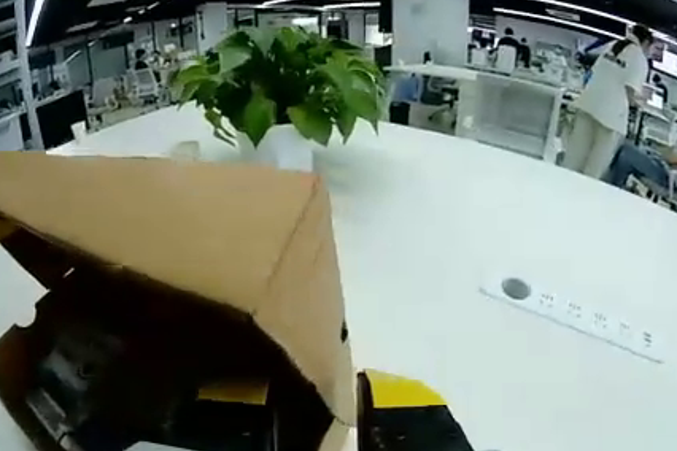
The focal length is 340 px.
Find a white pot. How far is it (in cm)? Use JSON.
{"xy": [288, 150], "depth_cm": 58.7}
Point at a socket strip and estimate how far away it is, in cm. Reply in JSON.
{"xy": [579, 308], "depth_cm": 31.7}
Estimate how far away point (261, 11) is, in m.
5.485
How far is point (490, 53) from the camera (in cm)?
444.5
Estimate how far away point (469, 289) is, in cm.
37.2
